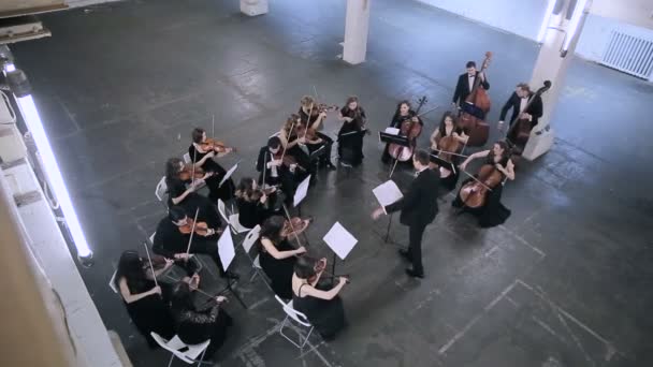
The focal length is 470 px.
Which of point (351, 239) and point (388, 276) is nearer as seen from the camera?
point (351, 239)

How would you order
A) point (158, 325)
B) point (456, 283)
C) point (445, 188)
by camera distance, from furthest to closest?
point (445, 188) > point (456, 283) > point (158, 325)

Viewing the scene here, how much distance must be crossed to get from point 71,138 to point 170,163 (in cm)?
332

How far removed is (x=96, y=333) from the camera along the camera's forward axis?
313 centimetres

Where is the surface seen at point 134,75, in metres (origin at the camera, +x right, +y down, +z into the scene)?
(-3.79, -2.13, 9.20)

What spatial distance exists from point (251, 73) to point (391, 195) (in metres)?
5.40

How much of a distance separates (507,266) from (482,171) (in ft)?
4.01

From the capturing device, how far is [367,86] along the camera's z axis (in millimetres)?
9172

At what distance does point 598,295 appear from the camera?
5367mm

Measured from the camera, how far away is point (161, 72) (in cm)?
935

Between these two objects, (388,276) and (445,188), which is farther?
(445,188)

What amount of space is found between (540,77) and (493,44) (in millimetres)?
5054

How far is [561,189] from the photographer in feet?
22.5

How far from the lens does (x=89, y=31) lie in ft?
35.3

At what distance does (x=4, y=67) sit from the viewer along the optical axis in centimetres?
288

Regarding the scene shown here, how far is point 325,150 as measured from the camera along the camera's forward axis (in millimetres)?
6645

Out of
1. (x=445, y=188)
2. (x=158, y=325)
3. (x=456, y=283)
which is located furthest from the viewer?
(x=445, y=188)

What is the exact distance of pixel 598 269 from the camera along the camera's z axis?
18.6ft

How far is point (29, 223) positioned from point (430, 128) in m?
6.18

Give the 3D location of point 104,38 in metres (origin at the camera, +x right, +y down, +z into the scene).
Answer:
(-5.01, -3.29, 10.52)

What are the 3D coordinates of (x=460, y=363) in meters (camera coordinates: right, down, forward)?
(1.33, 1.78, 4.62)

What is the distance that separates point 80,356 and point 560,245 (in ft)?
20.4

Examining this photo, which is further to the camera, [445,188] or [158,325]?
[445,188]
